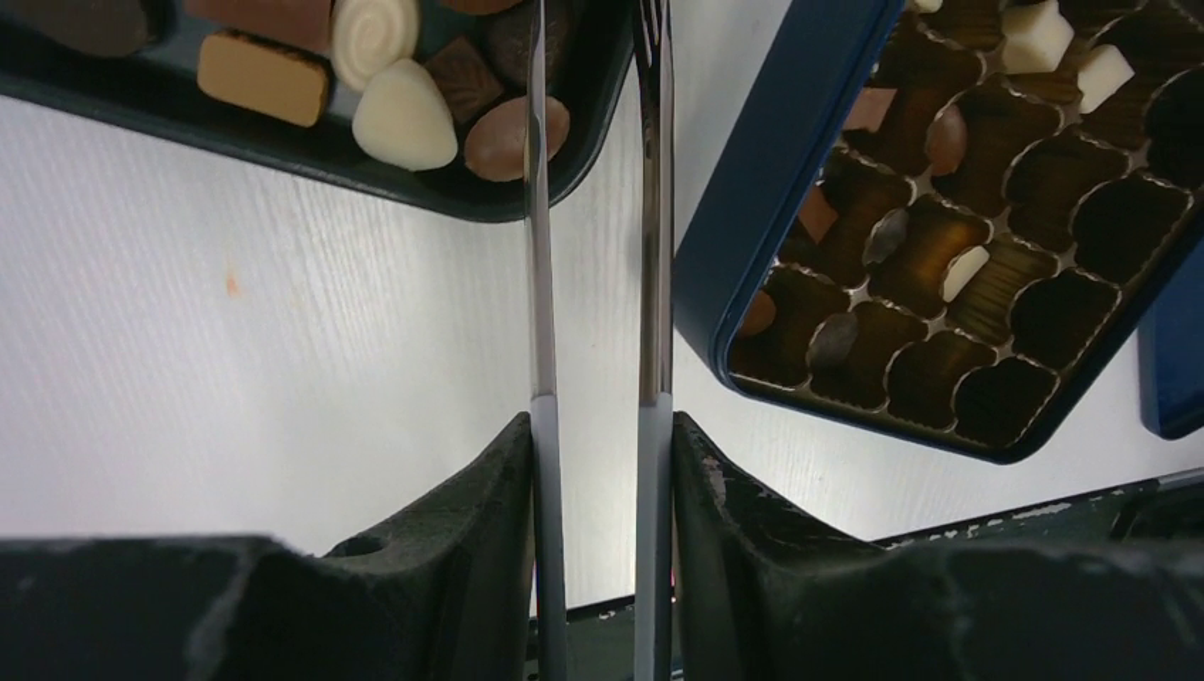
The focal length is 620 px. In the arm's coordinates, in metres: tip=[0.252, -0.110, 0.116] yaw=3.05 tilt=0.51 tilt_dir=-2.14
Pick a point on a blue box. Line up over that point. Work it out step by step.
Blue box: at (768, 199)
Going straight down, the gripper lands at: (538, 278)
Gap right in the image ≈ 0.071 m
Gap up in the image ≈ 0.037 m
Image right, in the arm's axes = (cos(yaw), sin(yaw)) = (cos(3.05), sin(3.05)) = (-0.996, 0.091)
Image up, in the arm's axes = (-sin(yaw), cos(yaw)) = (-0.091, -0.996)
Move = gap right * image right + gap up * image up = 0.071 * (-0.996, 0.091) + 0.037 * (-0.091, -0.996) = (-0.074, -0.030) m
Goal = tip + move = (0.252, -0.110) + (-0.074, -0.030) = (0.178, -0.140) m
Length of the move = sqrt((-0.074)^2 + (-0.030)^2) = 0.080 m
Lined up before moving (within 0.02 m)? 0.080 >= 0.02, so no
